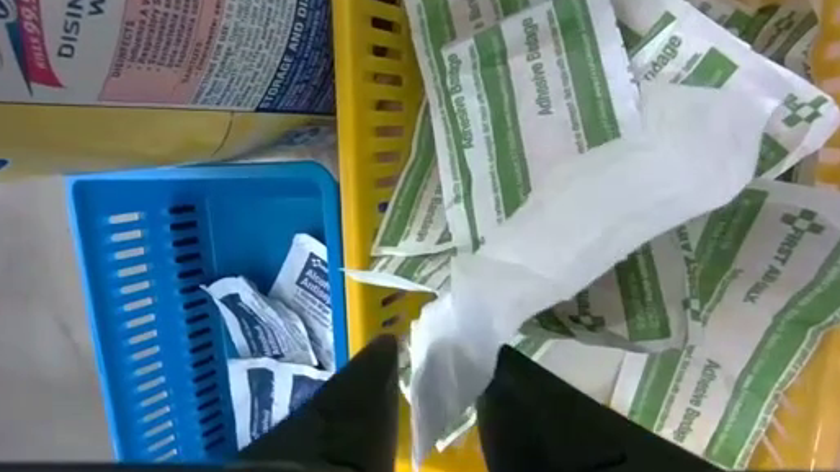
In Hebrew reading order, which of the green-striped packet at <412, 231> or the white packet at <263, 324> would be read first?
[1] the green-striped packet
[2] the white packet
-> 1
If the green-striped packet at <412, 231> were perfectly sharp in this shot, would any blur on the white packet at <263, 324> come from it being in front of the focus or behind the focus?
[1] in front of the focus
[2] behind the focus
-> 2
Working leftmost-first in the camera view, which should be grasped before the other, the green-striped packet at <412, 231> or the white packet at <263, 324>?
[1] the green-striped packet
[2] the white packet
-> 2
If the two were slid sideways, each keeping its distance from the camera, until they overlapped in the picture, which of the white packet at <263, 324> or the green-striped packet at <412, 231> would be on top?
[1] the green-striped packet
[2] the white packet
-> 1
